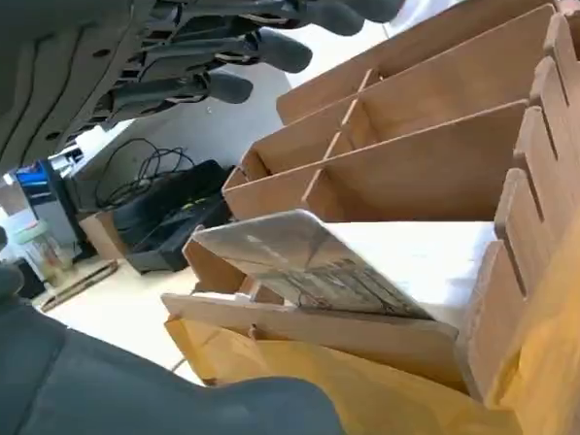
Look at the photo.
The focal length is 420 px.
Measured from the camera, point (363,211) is 8.1 inches away.
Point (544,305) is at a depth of 4.8 inches.
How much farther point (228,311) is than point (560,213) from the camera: 1.9 inches.
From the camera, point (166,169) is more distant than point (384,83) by 29.6 inches.
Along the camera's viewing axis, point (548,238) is 5.0 inches out.
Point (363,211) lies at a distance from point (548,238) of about 3.5 inches.
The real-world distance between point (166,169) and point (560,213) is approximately 36.2 inches.
